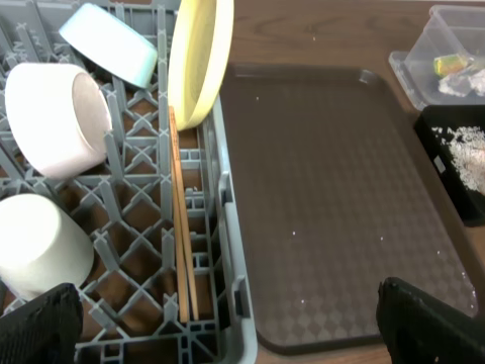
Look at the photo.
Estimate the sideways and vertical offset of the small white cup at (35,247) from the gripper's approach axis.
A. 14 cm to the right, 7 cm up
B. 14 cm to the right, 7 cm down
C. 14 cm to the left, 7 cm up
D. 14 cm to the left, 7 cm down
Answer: D
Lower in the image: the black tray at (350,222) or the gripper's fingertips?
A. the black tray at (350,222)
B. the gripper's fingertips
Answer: B
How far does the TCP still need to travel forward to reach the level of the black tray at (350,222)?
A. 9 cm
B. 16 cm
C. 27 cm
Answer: C
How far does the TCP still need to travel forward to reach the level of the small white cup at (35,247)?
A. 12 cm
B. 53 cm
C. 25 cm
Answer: A
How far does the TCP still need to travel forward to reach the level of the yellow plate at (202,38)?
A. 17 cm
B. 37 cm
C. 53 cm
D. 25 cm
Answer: B
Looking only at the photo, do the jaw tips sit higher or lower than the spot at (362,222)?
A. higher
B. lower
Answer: B
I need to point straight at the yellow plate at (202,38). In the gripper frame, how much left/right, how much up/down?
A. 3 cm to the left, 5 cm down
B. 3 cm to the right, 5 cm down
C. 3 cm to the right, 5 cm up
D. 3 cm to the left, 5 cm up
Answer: D
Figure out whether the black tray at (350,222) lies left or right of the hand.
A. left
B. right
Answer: B
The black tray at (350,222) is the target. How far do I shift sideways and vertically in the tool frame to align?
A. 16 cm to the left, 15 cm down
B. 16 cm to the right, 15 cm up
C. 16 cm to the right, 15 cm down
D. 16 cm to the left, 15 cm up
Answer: C
